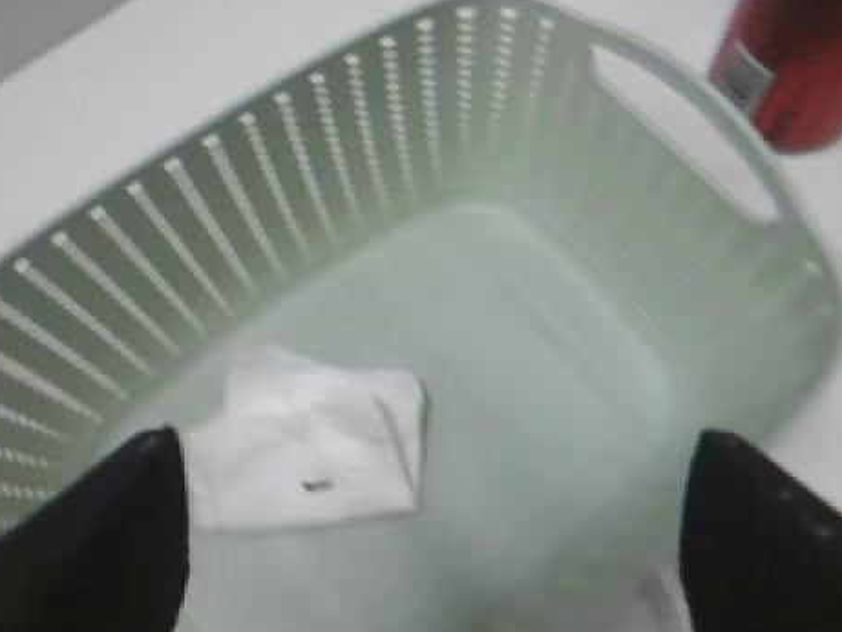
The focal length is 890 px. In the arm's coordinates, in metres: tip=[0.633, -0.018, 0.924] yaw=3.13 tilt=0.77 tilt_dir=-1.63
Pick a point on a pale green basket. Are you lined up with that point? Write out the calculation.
Pale green basket: pixel (446, 205)
Spot straight below the gripper: (400, 584)
Offset right in the image ≈ 0.014 m
Offset up in the image ≈ 0.128 m
Image right, in the arm's axes = (cos(yaw), sin(yaw)) = (cos(3.13), sin(3.13)) = (-1.000, 0.012)
Image up, in the arm's axes = (-sin(yaw), cos(yaw)) = (-0.012, -1.000)
Move = offset right × image right + offset up × image up = 0.014 × (-1.000, 0.012) + 0.128 × (-0.012, -1.000) = (-0.016, -0.128) m
Target = tip + move = (0.633, -0.018) + (-0.016, -0.128) = (0.617, -0.146) m
Length of the move = √((-0.016)² + (-0.128)²) = 0.129 m
Lined up (within 0.02 m)? 0.129 ≥ 0.02, so no
